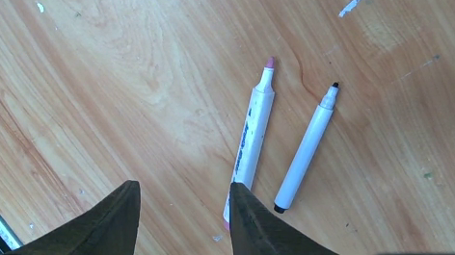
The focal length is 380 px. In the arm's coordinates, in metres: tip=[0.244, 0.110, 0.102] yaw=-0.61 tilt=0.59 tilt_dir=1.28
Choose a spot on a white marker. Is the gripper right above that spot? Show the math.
White marker: at (302, 160)
Where the gripper would land: (218, 131)
Offset right in the picture ≈ 0.051 m
Offset up in the picture ≈ -0.012 m
Picture right, in the arm's axes = (cos(yaw), sin(yaw)) = (cos(-0.61), sin(-0.61)) = (0.820, -0.573)
Picture up, in the arm's axes = (-sin(yaw), cos(yaw)) = (0.573, 0.820)
Move = offset right · picture right + offset up · picture up = 0.051 · (0.820, -0.573) + (-0.012) · (0.573, 0.820) = (0.035, -0.039) m
Goal = tip + move = (0.244, 0.110) + (0.035, -0.039) = (0.279, 0.071) m
Distance to move = √(0.035² + (-0.039)²) = 0.052 m
Lined up (within 0.02 m)? 0.052 ≥ 0.02, so no
